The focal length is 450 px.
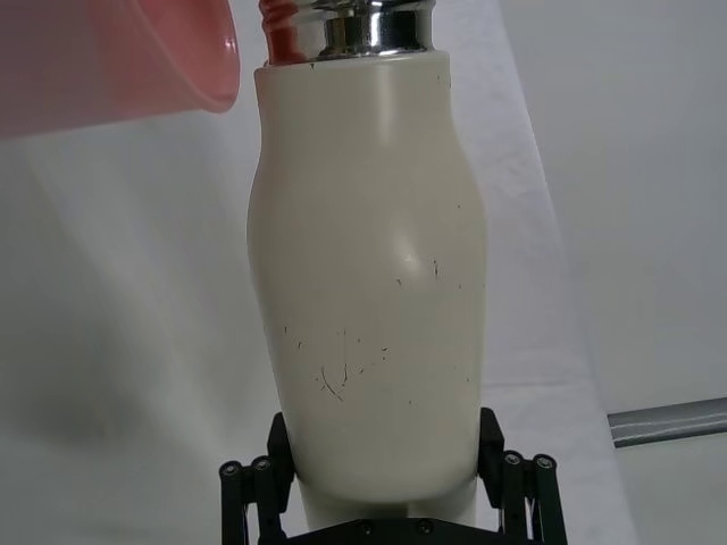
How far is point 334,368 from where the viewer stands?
0.403ft

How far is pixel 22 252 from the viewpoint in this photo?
14.4cm

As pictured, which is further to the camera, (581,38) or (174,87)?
(581,38)

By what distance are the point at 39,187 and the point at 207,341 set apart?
123 mm

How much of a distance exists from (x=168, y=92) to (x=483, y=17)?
2.026 feet

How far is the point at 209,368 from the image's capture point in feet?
0.823

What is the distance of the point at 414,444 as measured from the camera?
0.134 m

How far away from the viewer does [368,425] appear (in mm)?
130

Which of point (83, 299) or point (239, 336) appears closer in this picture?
point (83, 299)

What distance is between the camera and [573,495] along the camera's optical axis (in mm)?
490

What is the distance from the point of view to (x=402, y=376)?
0.402 feet

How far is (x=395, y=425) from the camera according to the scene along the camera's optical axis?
0.130 m

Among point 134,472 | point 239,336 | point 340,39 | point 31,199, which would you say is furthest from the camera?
point 239,336

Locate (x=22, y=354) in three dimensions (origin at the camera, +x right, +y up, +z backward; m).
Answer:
(-0.107, -0.023, -0.137)

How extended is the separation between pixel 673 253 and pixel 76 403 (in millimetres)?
725

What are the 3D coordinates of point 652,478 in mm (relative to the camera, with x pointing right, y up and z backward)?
(429, -299, -666)

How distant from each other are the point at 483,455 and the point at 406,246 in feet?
0.283

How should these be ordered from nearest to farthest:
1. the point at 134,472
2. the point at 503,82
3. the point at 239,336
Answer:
the point at 134,472
the point at 239,336
the point at 503,82

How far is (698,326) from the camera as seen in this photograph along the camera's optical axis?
64.8 centimetres

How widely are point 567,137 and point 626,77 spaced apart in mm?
110

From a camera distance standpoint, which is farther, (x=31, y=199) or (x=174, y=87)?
(x=31, y=199)

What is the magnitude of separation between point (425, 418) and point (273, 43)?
0.107 meters

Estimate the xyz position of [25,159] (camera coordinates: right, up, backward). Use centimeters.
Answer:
(-11.8, 4.1, -15.3)
